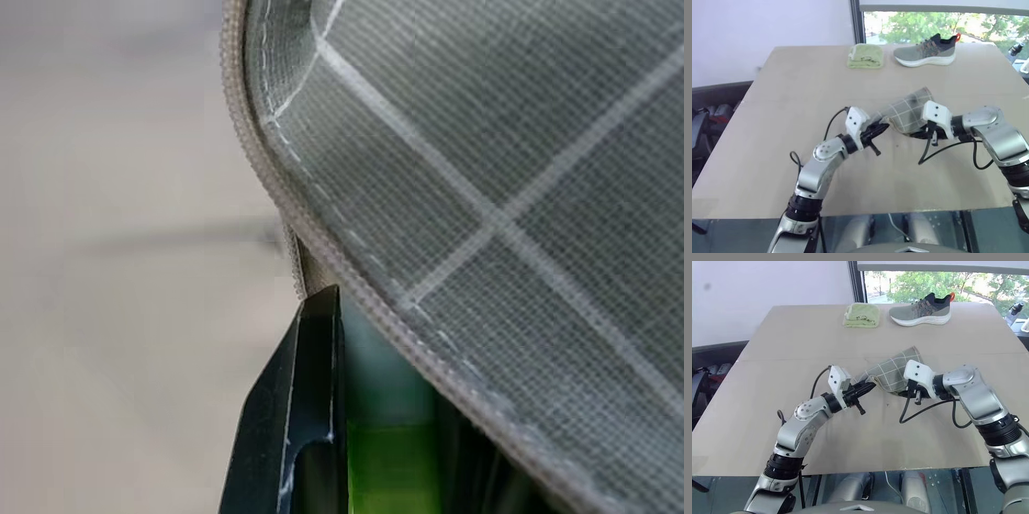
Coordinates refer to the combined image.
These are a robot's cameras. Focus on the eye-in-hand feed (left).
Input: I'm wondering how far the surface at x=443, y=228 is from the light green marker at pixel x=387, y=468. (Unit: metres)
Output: Looks like 0.044 m.
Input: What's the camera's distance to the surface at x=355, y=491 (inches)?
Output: The depth is 3.0 in.
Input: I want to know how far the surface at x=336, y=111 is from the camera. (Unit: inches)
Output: That's 2.5 in.
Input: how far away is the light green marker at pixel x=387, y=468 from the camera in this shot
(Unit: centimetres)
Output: 7.6 cm or so.
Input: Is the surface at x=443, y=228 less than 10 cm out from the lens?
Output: Yes.
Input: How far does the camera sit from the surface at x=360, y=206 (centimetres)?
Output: Roughly 6.3 cm.
